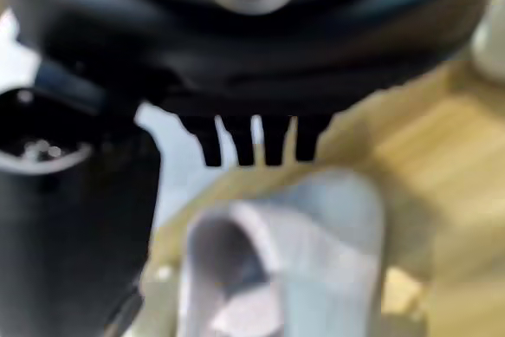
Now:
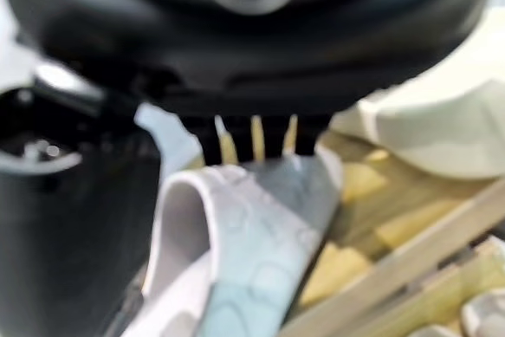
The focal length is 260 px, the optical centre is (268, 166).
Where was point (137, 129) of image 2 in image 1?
on the gripper
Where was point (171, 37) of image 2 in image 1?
on the gripper
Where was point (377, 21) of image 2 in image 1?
on the gripper
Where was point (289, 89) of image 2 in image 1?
on the gripper
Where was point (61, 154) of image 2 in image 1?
on the gripper
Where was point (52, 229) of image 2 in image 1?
on the gripper
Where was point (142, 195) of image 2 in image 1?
on the gripper
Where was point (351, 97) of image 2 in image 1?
on the gripper
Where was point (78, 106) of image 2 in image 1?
on the gripper
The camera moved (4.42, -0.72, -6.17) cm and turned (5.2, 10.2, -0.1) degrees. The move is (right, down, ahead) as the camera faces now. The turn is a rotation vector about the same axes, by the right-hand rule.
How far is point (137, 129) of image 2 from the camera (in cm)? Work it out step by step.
In image 1: it moves with the camera, so can't triangulate
Depth ≈ 6.8 cm
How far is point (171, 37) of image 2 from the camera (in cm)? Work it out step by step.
In image 1: it moves with the camera, so can't triangulate
Depth ≈ 4.8 cm
